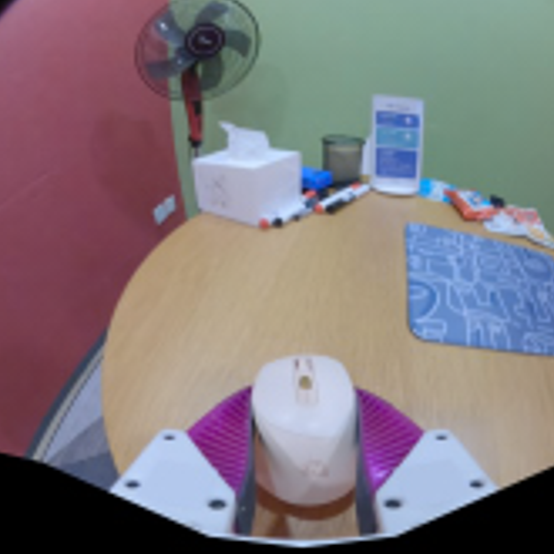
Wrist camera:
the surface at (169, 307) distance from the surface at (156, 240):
132.7 centimetres
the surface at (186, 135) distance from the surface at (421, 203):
134.5 centimetres
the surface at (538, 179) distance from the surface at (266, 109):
141.3 centimetres
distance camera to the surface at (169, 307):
30.5 centimetres
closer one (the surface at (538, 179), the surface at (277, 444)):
the surface at (277, 444)
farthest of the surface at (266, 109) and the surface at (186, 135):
the surface at (186, 135)
